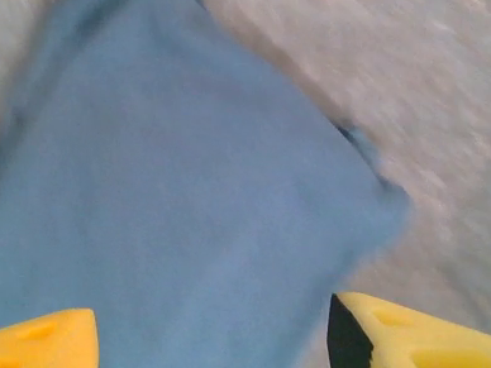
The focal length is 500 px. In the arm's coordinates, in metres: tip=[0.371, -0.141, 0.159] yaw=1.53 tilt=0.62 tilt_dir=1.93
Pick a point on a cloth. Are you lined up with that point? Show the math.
Cloth: pixel (158, 186)
Spot straight below the gripper: (25, 155)
Error right in the image: about 0.062 m
Error up in the image: about -0.025 m
Image right, in the arm's axes = (cos(yaw), sin(yaw)) = (cos(1.53), sin(1.53)) = (0.041, 0.999)
Image up, in the arm's axes = (-sin(yaw), cos(yaw)) = (-0.999, 0.041)
Move = error right * image right + error up * image up = 0.062 * (0.041, 0.999) + (-0.025) * (-0.999, 0.041) = (0.028, 0.061) m
New position = tip + move = (0.371, -0.141) + (0.028, 0.061) = (0.399, -0.080) m
Length of the move = sqrt(0.028^2 + 0.061^2) = 0.067 m
Lined up (within 0.02 m)? 0.067 >= 0.02, so no
